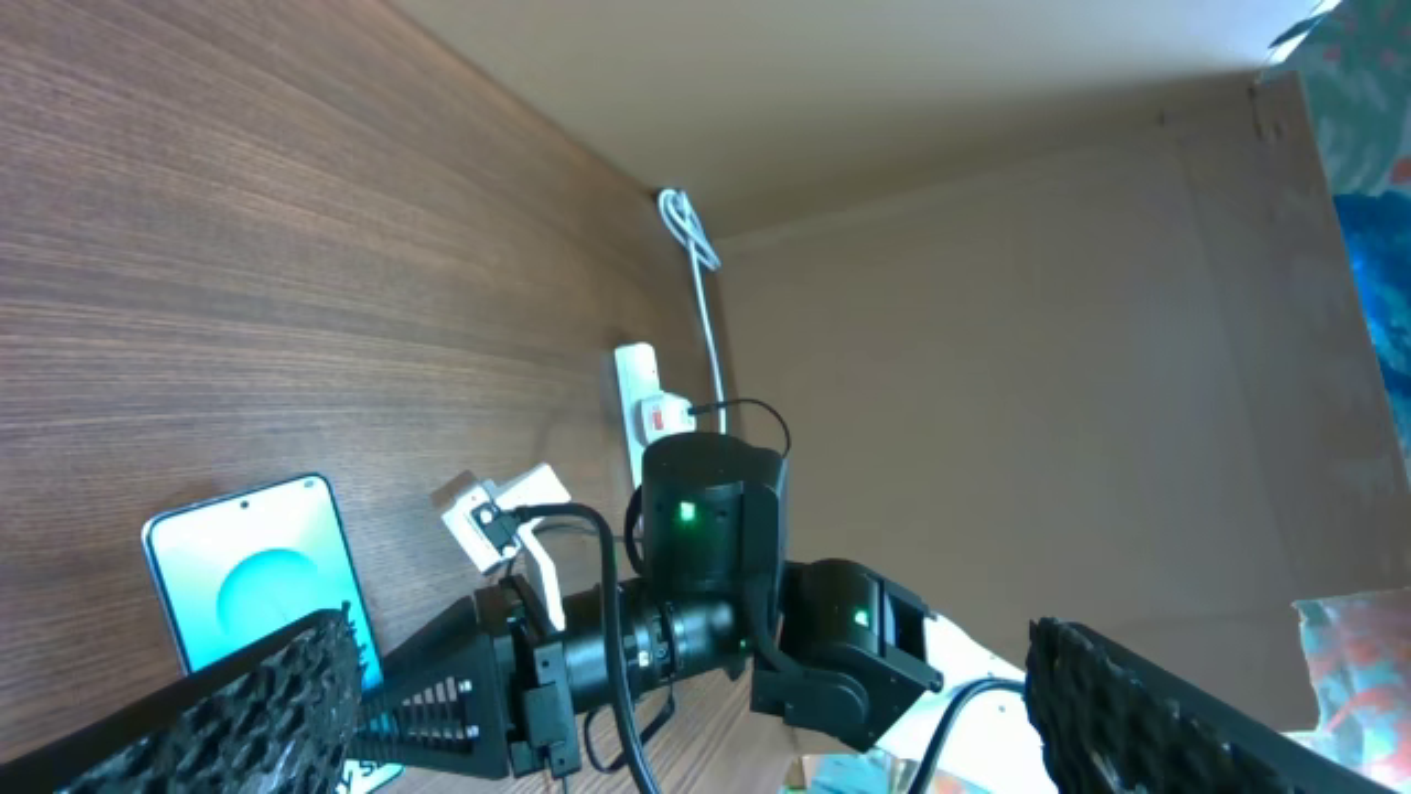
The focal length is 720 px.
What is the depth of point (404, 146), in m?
0.458
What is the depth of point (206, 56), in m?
0.335
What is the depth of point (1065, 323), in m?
0.956
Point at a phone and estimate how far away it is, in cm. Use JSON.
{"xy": [248, 550], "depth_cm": 30.2}
